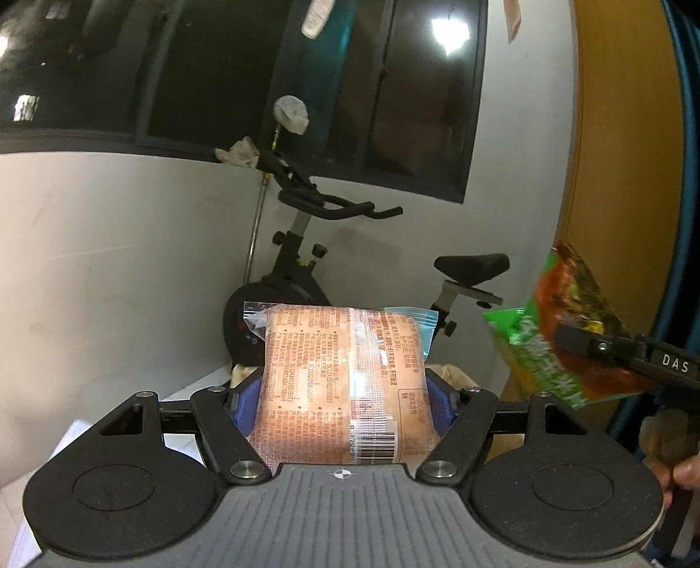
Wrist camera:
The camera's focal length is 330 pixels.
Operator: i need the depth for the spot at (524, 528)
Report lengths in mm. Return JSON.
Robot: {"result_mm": 39}
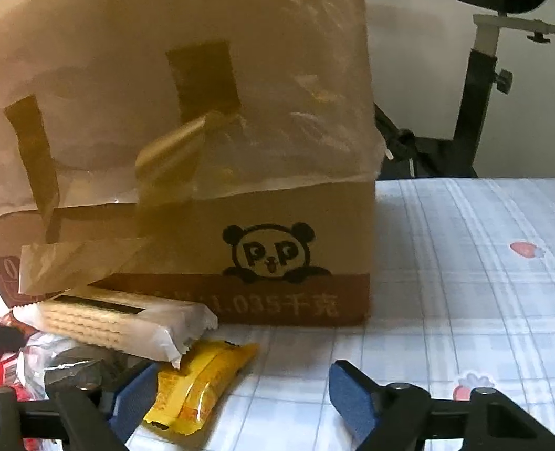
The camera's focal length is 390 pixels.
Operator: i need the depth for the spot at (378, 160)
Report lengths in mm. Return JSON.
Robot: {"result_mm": 185}
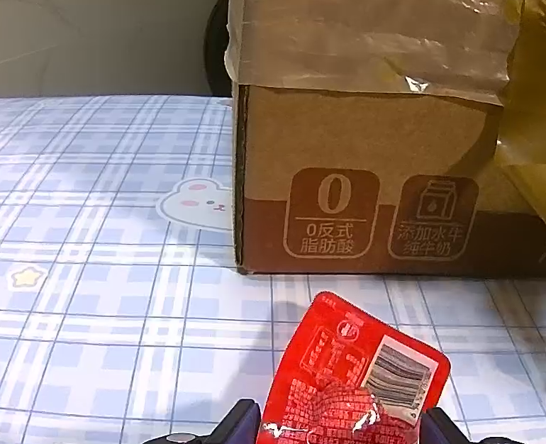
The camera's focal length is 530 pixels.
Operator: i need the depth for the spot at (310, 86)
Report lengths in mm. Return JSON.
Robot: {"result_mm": 182}
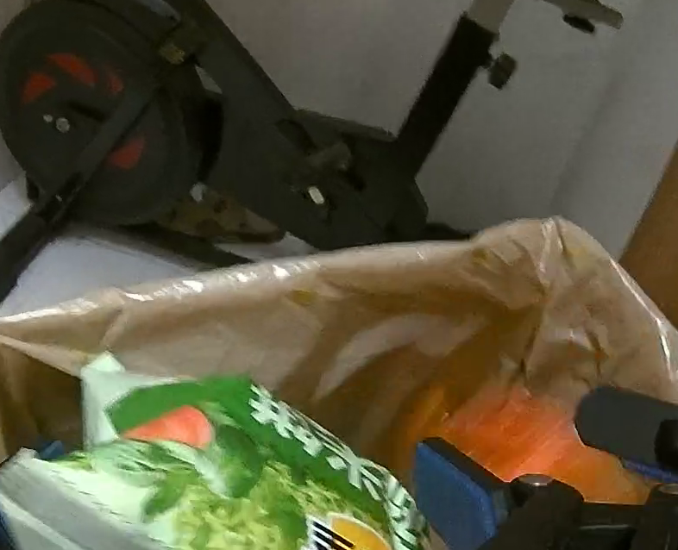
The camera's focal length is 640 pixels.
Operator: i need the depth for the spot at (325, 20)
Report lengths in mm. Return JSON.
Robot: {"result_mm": 1149}
